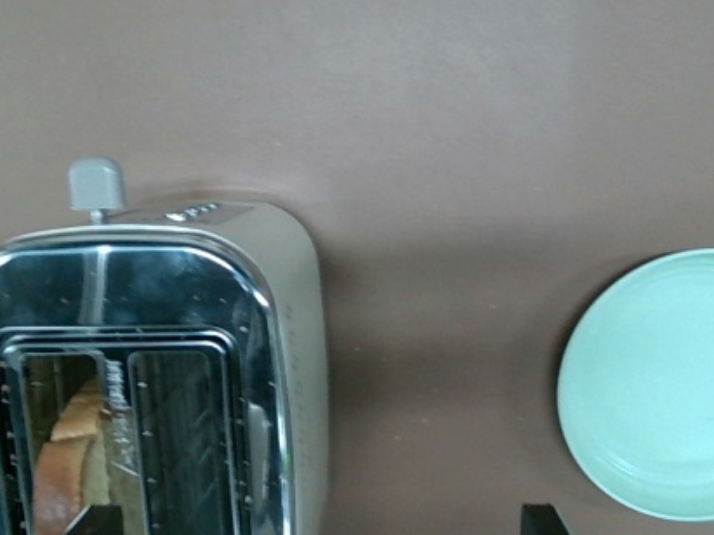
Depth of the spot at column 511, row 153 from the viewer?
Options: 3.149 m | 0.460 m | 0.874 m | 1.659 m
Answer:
0.460 m
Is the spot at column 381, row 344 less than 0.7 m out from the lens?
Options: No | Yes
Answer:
Yes
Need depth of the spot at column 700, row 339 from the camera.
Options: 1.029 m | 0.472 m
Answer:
0.472 m
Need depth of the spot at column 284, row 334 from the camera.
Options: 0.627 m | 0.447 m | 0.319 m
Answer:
0.319 m
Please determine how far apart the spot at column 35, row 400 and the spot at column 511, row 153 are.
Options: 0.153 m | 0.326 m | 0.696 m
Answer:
0.326 m
